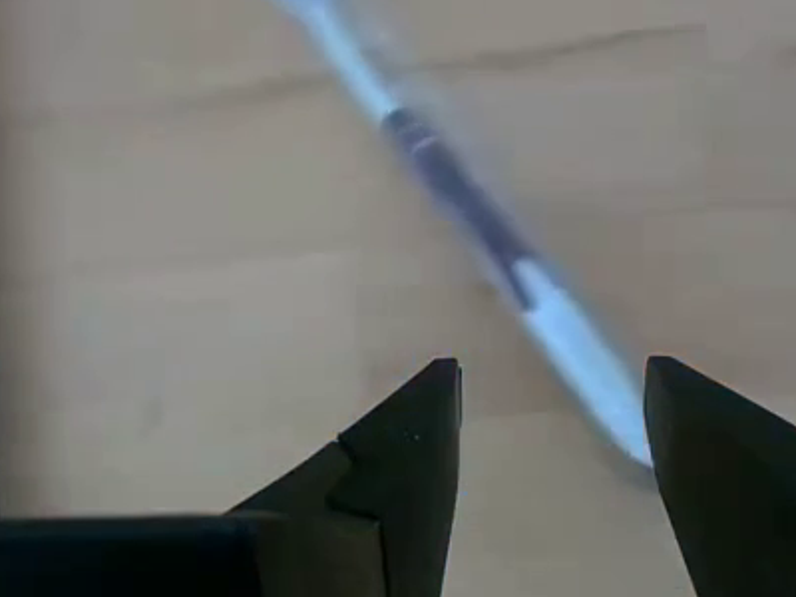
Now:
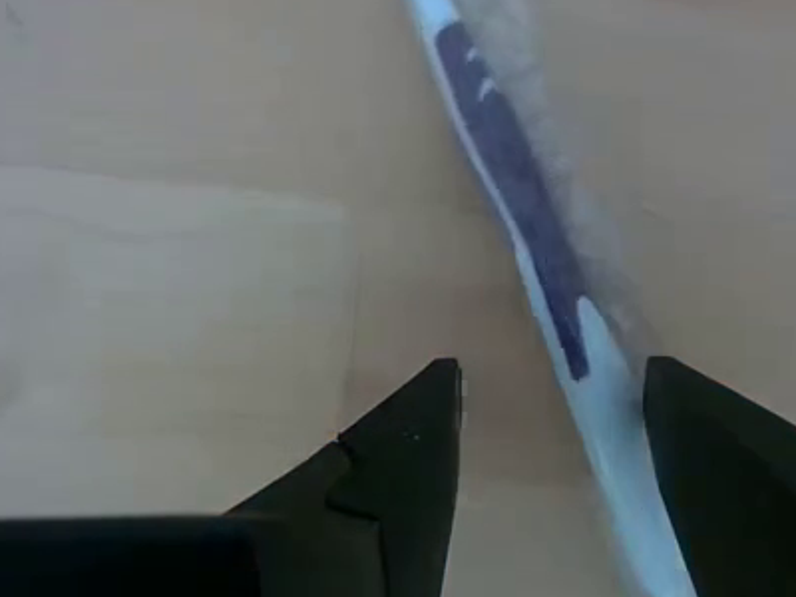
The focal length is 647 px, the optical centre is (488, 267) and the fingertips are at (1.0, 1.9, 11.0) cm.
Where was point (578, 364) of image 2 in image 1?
[528, 302]
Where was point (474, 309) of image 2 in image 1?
[458, 303]
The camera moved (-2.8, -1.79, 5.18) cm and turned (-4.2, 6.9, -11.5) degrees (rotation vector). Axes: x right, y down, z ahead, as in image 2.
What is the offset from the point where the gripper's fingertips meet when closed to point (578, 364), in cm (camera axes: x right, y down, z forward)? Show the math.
In image 1: (528, 302)
Lens distortion: small
Without the rotation = (528, 302) rotated by (4.2, -6.9, 11.5) degrees = (447, 254)
Parallax in x = 447 − 578 = -131 px
Pixels from centre = 447 − 488 = -41 px
Depth = (focal length × move right − pixels from centre × move ahead) / parallax = (647 × (-2.8) − (-41) × 5.18) / (-131) = (-1811.6 − (-212.38)) / (-131) = -1599.22 / (-131) = 12.2 cm
Right of the camera = (x − centre x) × depth / focal length = (578 − 488) × 12.2 / 647 = 1.7 cm
Down from the camera = (y − centre y) × depth / focal length = (364 − 267) × 12.2 / 647 = 1.8 cm
Offset = (right, down, depth) − fingertips = (1.7, 1.8, 12.2) − (1.0, 1.9, 11.0) = (0.7, -0.1, 1.2) cm
Would closing now pinch that exact spot? maybe
